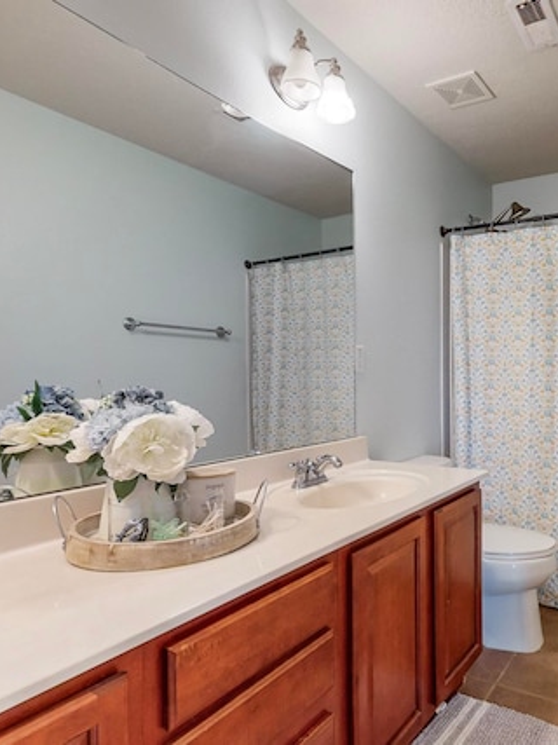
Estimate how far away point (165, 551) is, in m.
0.99
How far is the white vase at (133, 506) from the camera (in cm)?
106.8
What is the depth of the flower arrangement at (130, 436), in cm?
101.6
